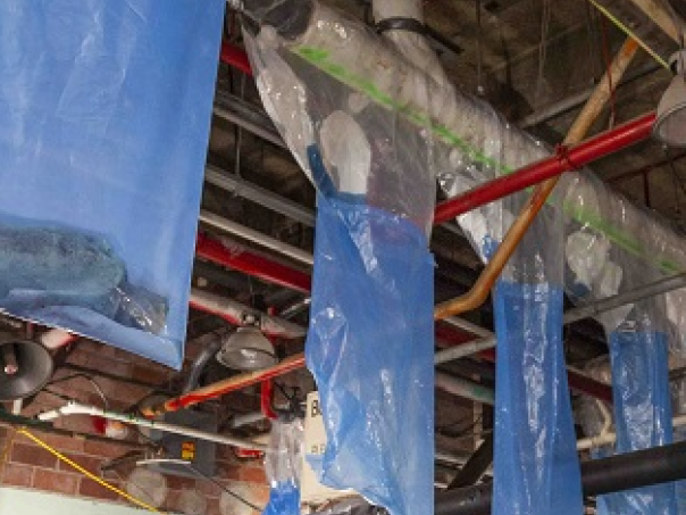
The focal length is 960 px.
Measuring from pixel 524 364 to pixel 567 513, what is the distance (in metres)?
0.47

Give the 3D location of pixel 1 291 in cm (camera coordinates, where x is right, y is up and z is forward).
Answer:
(-44, -5, 131)

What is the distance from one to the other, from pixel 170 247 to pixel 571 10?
2.49 meters

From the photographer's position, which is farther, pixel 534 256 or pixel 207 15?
pixel 534 256

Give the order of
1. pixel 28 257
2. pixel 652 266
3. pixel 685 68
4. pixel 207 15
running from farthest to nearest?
1. pixel 652 266
2. pixel 685 68
3. pixel 207 15
4. pixel 28 257

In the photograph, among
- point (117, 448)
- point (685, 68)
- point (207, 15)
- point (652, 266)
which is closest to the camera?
point (207, 15)

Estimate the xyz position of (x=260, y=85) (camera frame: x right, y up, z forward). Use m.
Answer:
(-0.20, 0.42, 2.45)

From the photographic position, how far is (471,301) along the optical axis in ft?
9.85

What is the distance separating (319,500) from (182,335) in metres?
3.75

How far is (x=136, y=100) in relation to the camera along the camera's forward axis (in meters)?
1.49

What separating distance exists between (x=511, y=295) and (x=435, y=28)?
1.21 meters

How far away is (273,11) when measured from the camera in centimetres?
240

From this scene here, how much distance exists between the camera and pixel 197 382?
470cm

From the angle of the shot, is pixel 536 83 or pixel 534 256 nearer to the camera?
pixel 534 256

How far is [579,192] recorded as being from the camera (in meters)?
3.25

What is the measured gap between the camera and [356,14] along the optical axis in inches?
140

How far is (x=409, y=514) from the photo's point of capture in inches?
88.8

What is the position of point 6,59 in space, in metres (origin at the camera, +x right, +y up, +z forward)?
(-0.44, 0.26, 1.36)

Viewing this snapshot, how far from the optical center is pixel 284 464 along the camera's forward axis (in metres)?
4.89

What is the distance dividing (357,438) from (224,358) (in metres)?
1.73

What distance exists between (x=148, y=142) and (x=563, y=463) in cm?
185

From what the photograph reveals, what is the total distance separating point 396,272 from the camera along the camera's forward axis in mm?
2461

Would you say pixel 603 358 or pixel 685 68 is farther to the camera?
pixel 603 358
